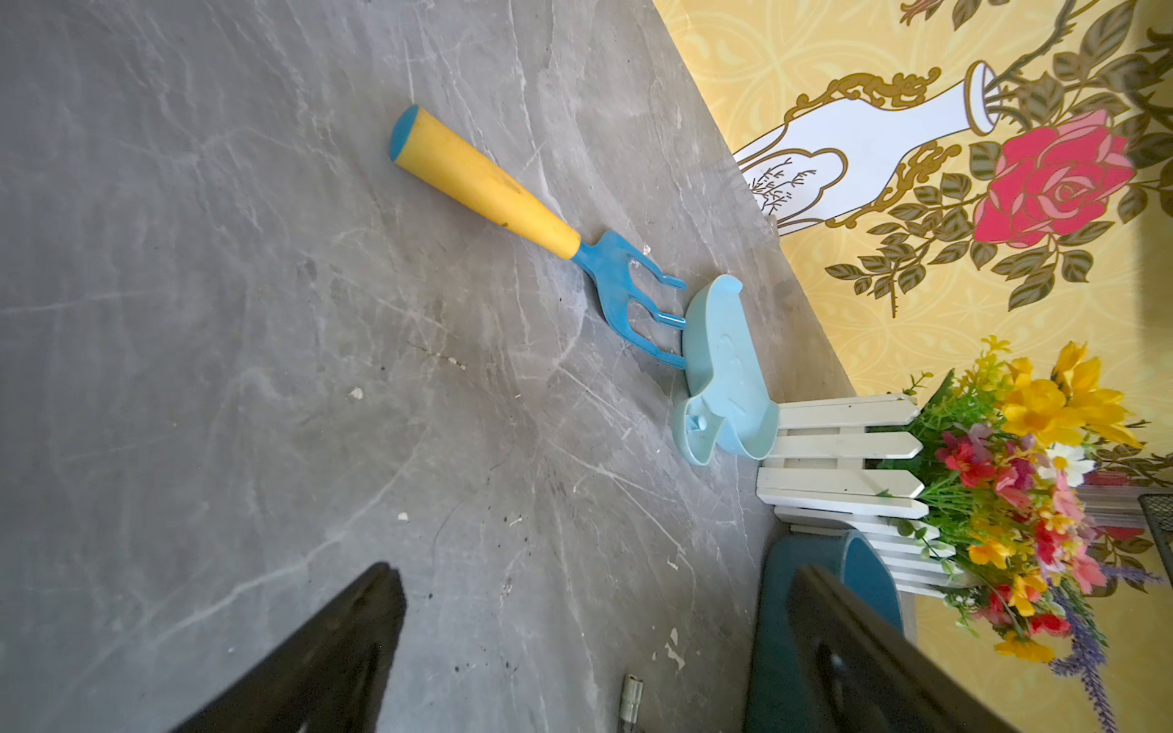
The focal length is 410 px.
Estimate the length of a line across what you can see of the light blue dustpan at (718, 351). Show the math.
Real size ≈ 13.1 cm
Endpoints: (712, 282), (729, 451)
Size in the image = √((729 − 712)² + (451 − 282)²) = 170 px
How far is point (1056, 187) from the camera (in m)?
0.397
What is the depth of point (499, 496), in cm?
19.7
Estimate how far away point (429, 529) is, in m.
0.172
